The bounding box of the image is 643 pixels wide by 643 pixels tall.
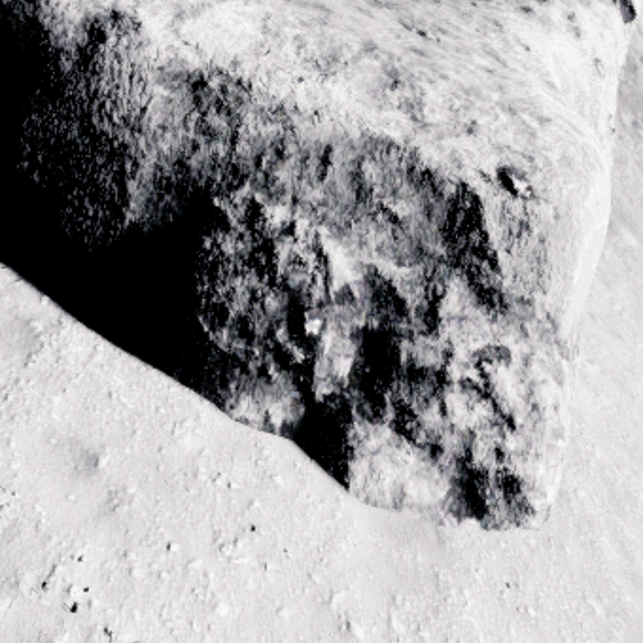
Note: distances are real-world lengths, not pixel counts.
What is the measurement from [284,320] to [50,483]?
7.93 feet

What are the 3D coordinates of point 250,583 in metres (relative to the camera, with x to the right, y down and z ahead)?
(-0.54, 1.94, 5.03)

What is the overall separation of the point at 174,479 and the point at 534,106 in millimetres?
6714

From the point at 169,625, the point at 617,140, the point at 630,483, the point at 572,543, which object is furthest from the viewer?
the point at 617,140

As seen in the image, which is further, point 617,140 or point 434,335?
point 617,140

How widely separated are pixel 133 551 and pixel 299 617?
1.35 meters

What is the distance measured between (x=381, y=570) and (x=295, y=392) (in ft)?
5.62

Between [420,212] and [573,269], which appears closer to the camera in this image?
[420,212]

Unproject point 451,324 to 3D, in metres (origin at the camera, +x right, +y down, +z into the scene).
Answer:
(1.39, -0.01, 6.60)

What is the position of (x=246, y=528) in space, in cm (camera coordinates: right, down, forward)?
(-61, 164, 534)

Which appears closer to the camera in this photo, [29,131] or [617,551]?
[29,131]

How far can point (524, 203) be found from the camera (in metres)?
6.82

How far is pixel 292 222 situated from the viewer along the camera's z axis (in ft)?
20.4

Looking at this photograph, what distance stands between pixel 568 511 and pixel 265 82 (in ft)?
19.9

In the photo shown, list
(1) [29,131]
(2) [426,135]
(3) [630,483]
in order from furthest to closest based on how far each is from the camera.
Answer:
(3) [630,483] > (2) [426,135] > (1) [29,131]

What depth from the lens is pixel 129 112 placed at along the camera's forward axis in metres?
5.96

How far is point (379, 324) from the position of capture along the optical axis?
6483mm

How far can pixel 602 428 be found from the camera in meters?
9.58

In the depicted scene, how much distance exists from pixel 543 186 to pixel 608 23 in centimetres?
1217

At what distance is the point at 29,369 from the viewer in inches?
212

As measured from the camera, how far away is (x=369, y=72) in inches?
275

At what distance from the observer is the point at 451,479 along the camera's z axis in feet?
21.4

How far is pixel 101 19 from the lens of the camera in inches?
233
